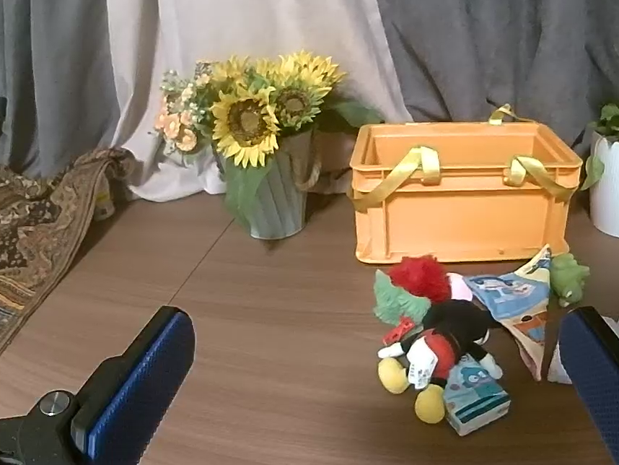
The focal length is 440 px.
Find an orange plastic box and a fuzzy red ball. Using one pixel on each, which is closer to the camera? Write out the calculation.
Orange plastic box: pixel (459, 192), depth: about 53.3 cm
Fuzzy red ball: pixel (423, 277), depth: about 44.2 cm
Comparison: 44.2 < 53.3
Answer: fuzzy red ball
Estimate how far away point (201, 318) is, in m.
0.485
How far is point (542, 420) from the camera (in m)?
0.333
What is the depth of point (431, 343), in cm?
35.7
